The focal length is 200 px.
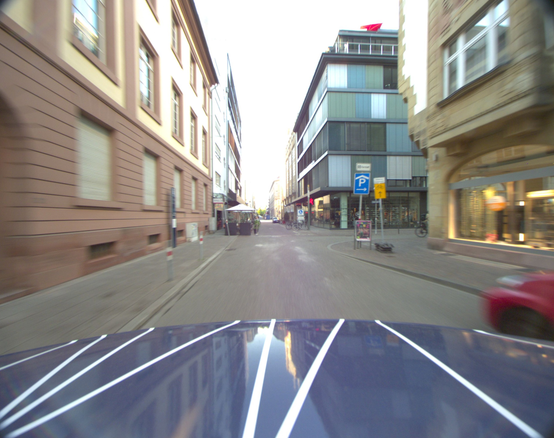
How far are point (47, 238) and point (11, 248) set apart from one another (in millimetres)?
491

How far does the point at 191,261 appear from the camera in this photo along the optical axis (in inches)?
297

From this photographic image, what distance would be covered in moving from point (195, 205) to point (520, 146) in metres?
14.9

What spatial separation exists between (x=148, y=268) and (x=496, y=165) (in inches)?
515

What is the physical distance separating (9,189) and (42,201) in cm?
45

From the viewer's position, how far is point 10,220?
3.65 metres

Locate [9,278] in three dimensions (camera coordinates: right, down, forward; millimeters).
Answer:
(-4895, 1079, 3615)

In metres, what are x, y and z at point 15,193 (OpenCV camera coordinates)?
(-4.83, -0.48, 3.65)

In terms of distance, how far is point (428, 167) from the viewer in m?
8.83

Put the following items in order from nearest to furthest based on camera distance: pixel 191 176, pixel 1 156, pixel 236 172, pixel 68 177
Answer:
pixel 1 156 < pixel 68 177 < pixel 191 176 < pixel 236 172

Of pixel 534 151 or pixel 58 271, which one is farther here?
pixel 534 151

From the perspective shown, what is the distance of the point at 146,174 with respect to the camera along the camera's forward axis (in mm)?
8120

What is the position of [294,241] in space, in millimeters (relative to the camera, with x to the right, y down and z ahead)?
(1036, 1377, 12453)

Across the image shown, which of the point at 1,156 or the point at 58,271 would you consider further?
the point at 58,271

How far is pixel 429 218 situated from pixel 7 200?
40.0 ft

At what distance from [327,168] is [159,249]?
54.8 ft

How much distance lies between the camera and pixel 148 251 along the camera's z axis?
765 cm

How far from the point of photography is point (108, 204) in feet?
19.5

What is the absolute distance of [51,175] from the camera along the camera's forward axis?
415 cm

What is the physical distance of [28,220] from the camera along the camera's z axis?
147 inches

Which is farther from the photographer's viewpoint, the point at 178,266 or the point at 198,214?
the point at 198,214

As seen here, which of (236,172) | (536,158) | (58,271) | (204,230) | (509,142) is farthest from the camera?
(236,172)

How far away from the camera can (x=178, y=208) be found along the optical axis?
441 inches
